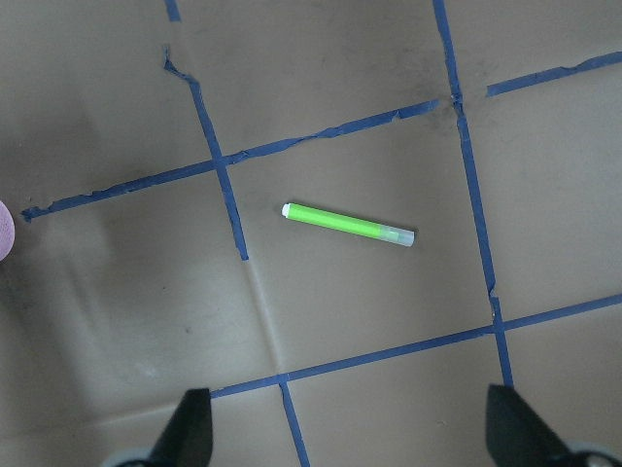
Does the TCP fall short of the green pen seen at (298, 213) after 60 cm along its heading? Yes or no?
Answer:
no
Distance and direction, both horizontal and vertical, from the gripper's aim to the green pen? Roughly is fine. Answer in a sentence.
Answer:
Pointing the fingers straight at the green pen calls for a shift of 3 cm left and 5 cm up.
